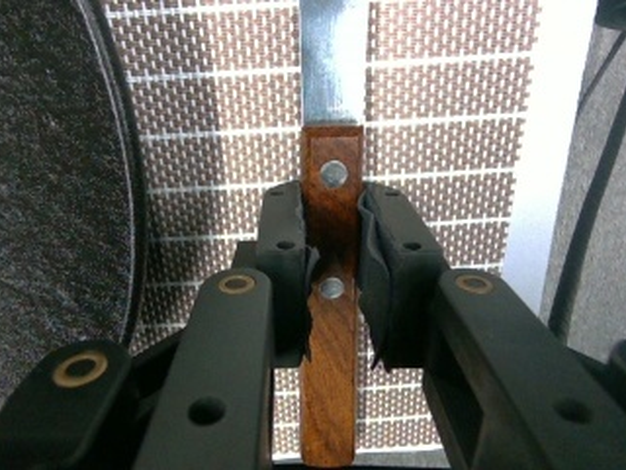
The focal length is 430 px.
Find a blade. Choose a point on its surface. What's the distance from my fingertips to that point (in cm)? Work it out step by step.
Where the fingertips would meet: at (341, 242), depth ≈ 11.2 cm
Blade: at (325, 91), depth ≈ 9.2 cm
Ahead = object depth - fingertip depth = 9.2 - 11.2 = -2.0 cm
Right of the fingertips ≈ -0.5 cm
Down from the fingertips ≈ -3.3 cm
Distance = √(ahead² + right² + down²) = √((-2.0)² + (-0.5)² + (-3.3)²) = 3.9 cm
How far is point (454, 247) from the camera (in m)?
0.110
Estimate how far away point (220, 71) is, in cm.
9.3
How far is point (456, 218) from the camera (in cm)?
10.7
